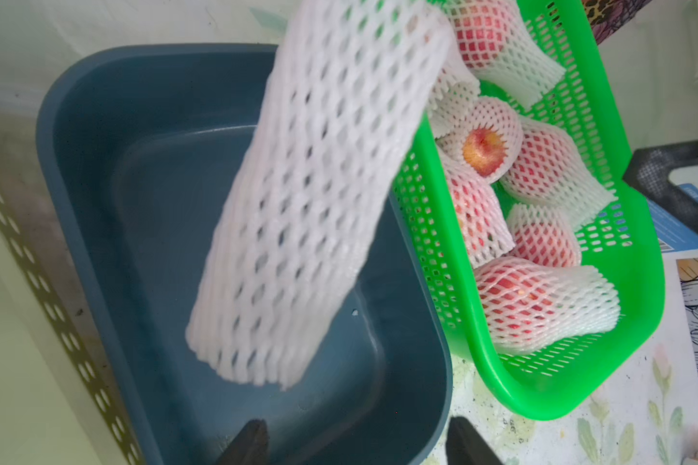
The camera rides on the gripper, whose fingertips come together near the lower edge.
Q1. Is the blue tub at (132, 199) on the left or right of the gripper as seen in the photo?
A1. Left

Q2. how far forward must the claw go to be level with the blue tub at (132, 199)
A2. 12.9 centimetres

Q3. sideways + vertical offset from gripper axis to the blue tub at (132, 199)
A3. Left: 13.9 centimetres / up: 2.7 centimetres

